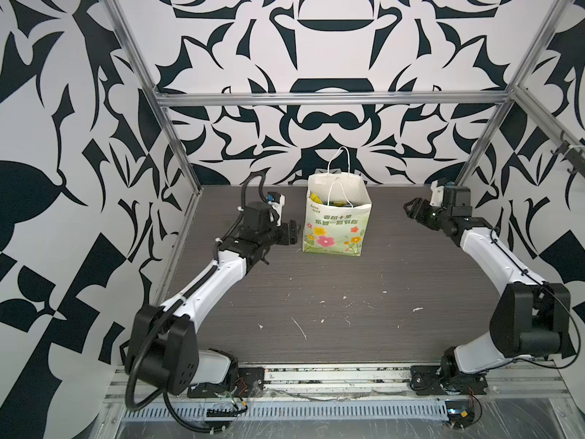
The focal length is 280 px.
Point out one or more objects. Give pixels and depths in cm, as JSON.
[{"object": "white slotted cable duct", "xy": [428, 409], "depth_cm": 71.7}, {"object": "aluminium base rail", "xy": [539, 380], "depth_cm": 76.5}]
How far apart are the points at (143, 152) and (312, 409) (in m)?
0.925
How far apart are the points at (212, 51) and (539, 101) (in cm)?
100.5
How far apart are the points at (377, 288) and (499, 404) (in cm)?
42.4
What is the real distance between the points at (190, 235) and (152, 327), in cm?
66.6
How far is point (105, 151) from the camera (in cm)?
74.4
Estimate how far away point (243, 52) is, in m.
0.853
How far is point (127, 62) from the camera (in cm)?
84.0
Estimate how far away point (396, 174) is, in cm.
123.7
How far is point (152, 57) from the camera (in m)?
0.871
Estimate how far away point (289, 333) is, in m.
0.841
